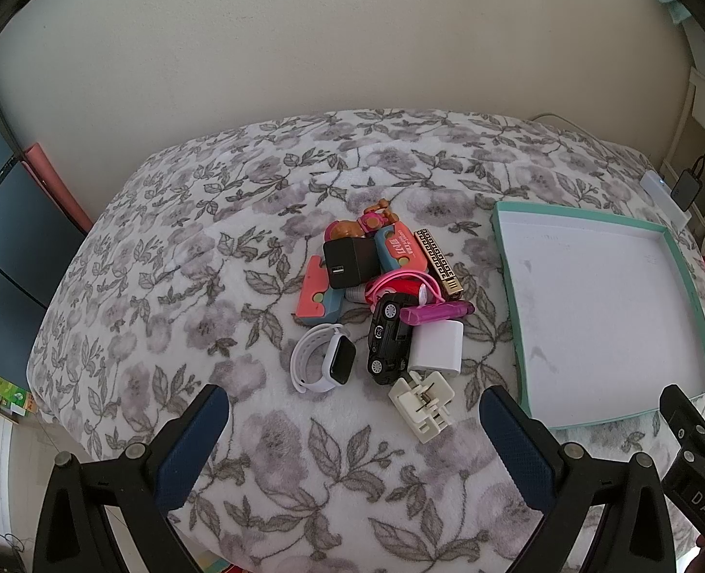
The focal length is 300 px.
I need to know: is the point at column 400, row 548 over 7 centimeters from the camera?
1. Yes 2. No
1
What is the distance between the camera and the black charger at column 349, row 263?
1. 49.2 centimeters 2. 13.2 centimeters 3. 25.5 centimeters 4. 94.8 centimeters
3
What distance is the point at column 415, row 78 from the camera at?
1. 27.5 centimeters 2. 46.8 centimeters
2
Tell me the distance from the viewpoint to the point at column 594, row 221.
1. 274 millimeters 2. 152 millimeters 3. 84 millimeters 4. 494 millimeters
1
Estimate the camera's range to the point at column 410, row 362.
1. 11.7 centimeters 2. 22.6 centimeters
2
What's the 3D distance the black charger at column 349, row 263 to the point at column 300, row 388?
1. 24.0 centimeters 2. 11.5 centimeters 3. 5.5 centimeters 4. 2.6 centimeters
2
